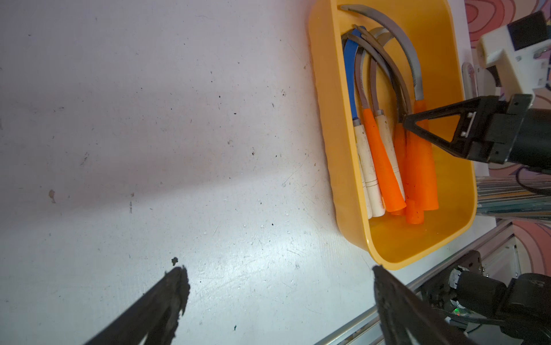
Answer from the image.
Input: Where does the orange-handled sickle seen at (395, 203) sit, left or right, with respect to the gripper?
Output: Right, judging by the image.
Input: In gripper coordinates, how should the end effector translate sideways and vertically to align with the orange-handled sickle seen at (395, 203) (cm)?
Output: The gripper should go 16.7 cm to the right and 7.2 cm down.
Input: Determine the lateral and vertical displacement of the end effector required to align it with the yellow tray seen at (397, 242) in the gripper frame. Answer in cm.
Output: To line the gripper up with the yellow tray seen at (397, 242) in its own frame, it should move 16.5 cm to the right and 11.3 cm down.
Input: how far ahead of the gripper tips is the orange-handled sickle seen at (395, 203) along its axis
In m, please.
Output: Roughly 0.158 m.
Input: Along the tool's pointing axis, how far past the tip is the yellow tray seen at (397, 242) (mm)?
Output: About 130 mm along the axis.
